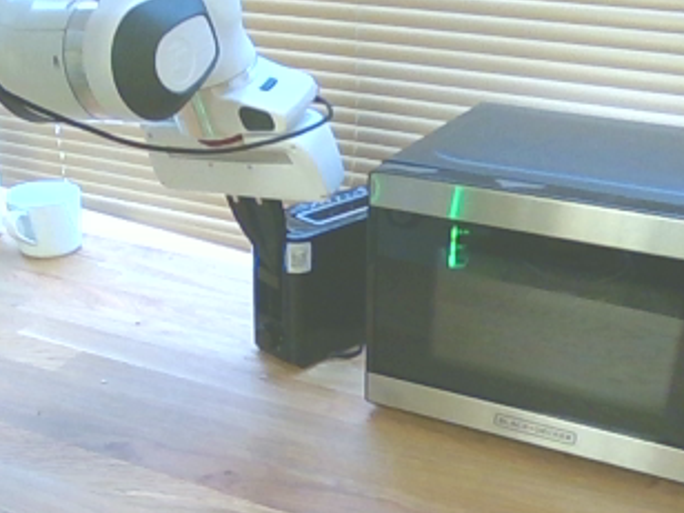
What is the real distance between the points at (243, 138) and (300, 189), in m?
0.067
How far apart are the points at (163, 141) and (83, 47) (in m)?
0.198
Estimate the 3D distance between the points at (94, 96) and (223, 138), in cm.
15.0
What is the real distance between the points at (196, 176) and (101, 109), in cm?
18.8
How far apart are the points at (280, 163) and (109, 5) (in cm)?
20.3
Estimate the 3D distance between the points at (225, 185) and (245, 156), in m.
0.047
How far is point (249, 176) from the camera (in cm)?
81.0
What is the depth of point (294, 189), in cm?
79.7
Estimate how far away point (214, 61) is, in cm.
67.6
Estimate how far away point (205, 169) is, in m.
0.830
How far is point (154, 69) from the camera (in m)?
0.631
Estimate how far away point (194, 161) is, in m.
0.828
